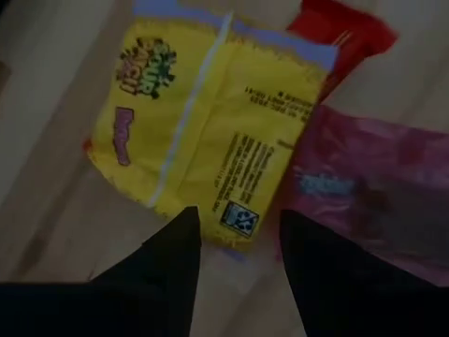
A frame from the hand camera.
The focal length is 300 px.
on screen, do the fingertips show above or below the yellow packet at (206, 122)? below
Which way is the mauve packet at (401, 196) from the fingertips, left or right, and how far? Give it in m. 0.07 m right
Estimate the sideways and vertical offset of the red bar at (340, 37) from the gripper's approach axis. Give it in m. 0.03 m right / 0.06 m up
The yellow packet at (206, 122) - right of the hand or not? nope
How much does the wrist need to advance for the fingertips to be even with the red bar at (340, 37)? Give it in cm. 2 cm
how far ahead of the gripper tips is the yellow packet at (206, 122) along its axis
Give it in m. 0.01 m
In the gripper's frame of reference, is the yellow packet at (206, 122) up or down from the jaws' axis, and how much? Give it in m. 0.04 m up
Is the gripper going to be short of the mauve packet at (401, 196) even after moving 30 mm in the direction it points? nope
